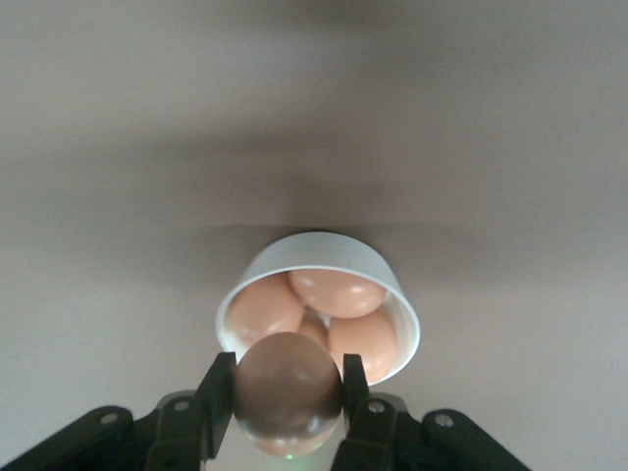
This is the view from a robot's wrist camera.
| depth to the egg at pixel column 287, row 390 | 5.6 inches |
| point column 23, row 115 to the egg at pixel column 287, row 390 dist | 7.6 inches |
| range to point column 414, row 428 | 4.4 inches |
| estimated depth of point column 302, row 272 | 8.0 inches |
